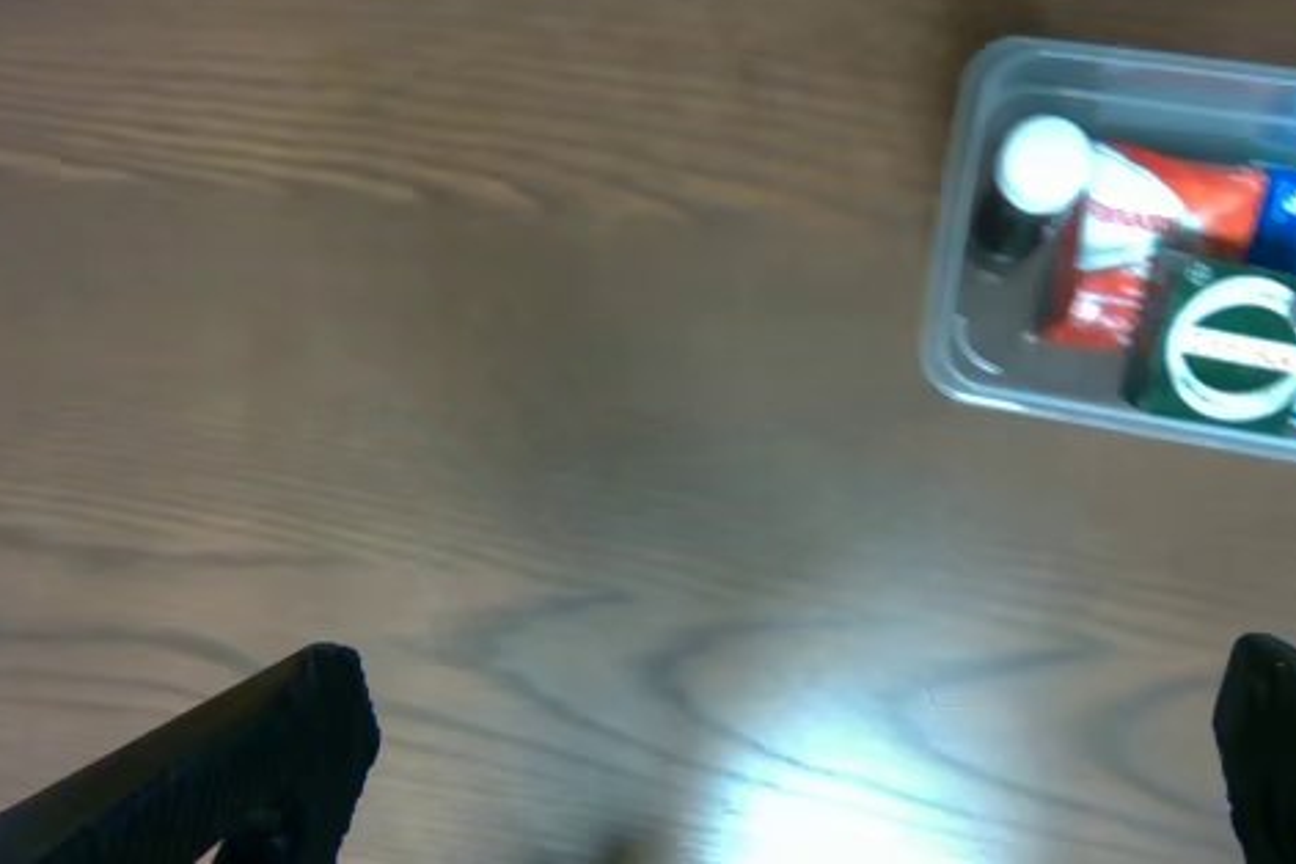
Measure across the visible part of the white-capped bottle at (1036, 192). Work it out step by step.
Physical size ≈ 2.9 cm
Edges: (994, 171), (1068, 208)
Size in pixels = sqrt((1068 - 994)^2 + (208 - 171)^2) = 83 px
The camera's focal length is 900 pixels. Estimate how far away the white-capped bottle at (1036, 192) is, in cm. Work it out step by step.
Distance = focal length * physical size / size in pixels = 900 * 2.9 / 83 = 31.4 cm
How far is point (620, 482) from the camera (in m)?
0.432
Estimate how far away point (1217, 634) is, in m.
0.404
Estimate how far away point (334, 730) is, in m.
0.089
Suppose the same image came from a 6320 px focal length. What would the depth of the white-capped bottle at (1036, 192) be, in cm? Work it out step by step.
Distance = focal length * physical size / size in pixels = 6320 * 2.9 / 83 = 220.8 cm
